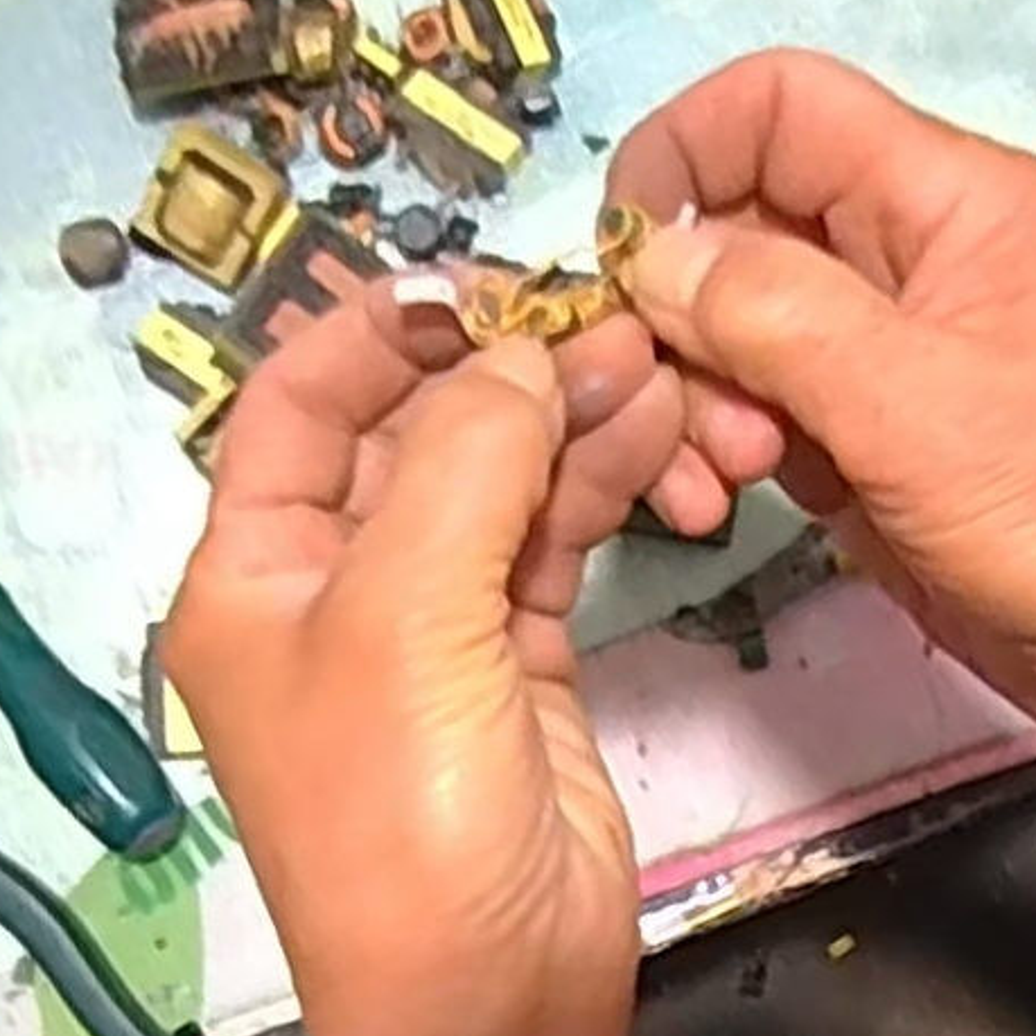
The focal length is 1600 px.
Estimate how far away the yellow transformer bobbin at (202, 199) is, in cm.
47.9
